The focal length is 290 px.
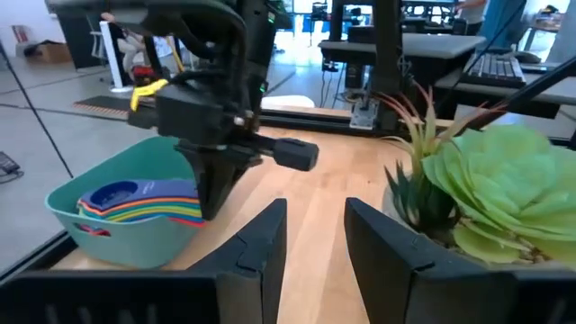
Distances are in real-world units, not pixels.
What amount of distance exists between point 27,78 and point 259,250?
5723mm

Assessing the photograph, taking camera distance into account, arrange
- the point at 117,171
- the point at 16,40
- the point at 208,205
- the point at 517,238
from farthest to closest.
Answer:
1. the point at 16,40
2. the point at 117,171
3. the point at 208,205
4. the point at 517,238

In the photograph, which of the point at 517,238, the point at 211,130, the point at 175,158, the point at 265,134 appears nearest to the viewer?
the point at 517,238

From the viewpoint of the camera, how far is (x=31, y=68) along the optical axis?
4.619 m

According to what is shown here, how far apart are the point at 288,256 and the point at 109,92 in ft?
14.650

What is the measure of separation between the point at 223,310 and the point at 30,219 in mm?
2242

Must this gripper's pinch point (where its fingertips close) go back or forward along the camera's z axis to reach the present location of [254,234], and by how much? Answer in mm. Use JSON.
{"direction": "back", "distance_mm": 34}

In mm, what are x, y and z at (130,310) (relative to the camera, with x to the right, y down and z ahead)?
(-20, 18, 36)

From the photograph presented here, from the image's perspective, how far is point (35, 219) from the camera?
1.679 metres

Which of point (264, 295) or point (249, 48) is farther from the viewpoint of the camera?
point (249, 48)

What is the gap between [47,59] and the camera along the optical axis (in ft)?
15.218

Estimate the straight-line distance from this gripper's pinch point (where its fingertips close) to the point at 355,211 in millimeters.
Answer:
20

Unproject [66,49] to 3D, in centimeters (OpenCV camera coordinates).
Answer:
(-362.7, -188.6, 467.0)

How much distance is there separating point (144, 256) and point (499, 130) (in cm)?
33.7

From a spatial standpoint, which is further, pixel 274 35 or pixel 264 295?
pixel 274 35

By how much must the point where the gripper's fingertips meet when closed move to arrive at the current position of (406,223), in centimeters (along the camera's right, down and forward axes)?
(7.2, 2.2, 9.6)

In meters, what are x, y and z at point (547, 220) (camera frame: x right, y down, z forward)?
(0.135, 0.029, 0.151)

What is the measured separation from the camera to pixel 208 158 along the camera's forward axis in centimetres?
26.7

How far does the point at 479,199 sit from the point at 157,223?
0.278 metres

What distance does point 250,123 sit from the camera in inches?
10.00

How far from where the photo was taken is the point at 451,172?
0.558ft

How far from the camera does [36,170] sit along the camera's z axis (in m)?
2.163

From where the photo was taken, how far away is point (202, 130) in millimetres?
206

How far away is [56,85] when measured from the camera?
428.6cm

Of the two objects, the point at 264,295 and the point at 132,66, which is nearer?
the point at 264,295

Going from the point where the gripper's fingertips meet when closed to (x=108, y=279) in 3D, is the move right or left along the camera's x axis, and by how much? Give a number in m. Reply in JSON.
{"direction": "left", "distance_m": 0.032}

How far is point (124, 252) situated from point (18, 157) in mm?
2882
